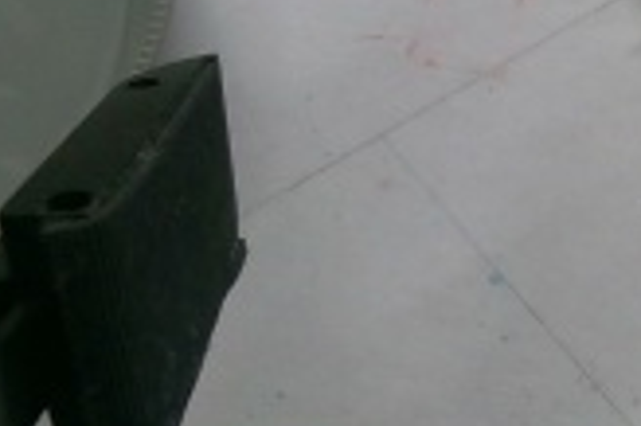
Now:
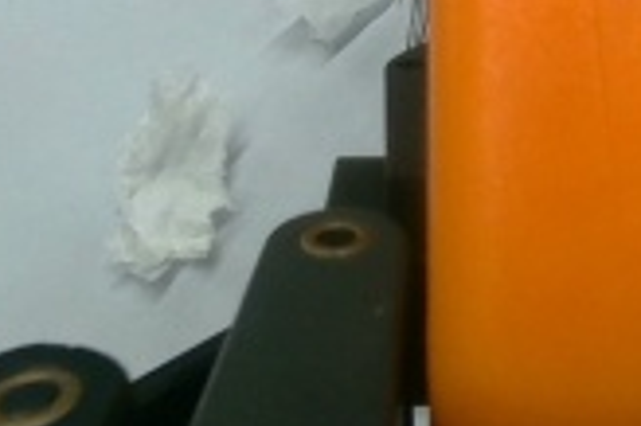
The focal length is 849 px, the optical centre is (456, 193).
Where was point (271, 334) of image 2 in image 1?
on the gripper
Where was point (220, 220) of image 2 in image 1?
out of view
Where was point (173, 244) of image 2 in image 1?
out of view
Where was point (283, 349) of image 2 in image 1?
on the gripper
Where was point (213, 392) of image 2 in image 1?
on the gripper
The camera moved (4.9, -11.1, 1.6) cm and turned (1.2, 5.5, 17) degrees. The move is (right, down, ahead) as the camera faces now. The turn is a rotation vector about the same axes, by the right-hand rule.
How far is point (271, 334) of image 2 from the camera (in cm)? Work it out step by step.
Match in image 1: it moves with the camera, so can't triangulate
Depth ≈ 7.0 cm
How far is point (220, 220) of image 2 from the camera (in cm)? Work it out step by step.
Match in image 1: out of view, so can't triangulate
Depth ≈ 23.3 cm
